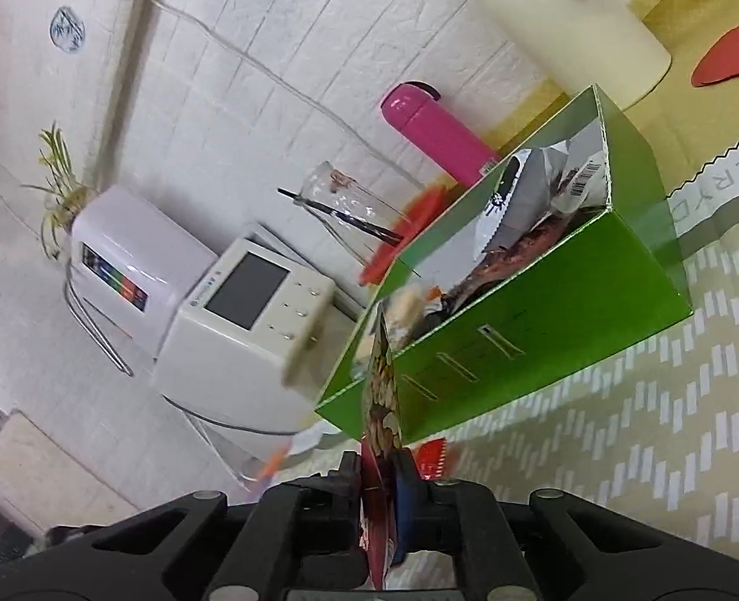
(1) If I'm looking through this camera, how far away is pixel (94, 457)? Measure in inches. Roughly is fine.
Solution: Somewhere near 38 in.
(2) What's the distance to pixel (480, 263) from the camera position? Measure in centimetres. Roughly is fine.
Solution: Around 29 cm.
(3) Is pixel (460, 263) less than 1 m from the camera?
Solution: yes
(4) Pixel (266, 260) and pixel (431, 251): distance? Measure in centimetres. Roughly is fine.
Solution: Just about 49 cm.
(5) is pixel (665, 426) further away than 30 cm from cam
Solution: no
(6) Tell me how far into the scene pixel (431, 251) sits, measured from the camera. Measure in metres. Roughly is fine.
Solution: 0.48 m.
